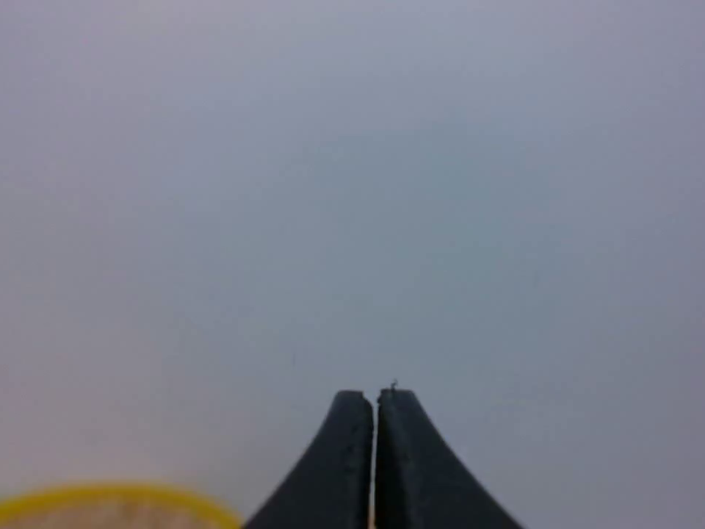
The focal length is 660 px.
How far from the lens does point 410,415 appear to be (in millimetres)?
104

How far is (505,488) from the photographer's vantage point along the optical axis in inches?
16.81

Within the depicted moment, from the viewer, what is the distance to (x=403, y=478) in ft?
0.279

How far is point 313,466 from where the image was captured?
8.7 centimetres

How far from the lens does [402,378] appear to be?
40.3cm
